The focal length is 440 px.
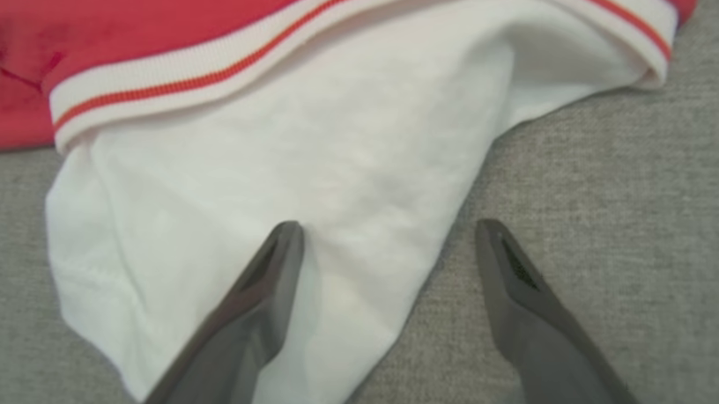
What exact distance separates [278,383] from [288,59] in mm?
77

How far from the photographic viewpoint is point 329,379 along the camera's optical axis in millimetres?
97

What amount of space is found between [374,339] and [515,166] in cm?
5.1

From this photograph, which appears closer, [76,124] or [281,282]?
[281,282]

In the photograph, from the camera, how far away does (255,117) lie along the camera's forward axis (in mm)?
107

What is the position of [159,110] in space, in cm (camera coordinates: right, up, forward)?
(-5.1, 2.3, 11.1)

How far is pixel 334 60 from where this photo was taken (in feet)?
0.337

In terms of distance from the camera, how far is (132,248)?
0.109 m

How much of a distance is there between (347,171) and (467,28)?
41mm

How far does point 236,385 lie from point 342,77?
68mm

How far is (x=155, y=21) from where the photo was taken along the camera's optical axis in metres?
0.121

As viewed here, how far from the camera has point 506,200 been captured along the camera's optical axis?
97 mm

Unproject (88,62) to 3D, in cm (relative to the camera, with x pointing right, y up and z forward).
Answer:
(-7.5, 3.8, 12.0)

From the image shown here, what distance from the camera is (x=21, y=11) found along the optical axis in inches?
4.89

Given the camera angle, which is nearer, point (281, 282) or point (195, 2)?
point (281, 282)

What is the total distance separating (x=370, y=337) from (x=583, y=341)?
0.146ft

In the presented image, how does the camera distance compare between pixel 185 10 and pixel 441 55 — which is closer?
pixel 441 55

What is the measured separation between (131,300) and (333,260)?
0.053 m

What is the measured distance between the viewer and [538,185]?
0.096 meters

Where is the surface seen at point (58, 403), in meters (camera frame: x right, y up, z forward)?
(-0.081, -0.054, 0.116)

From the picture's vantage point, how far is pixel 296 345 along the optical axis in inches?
3.90
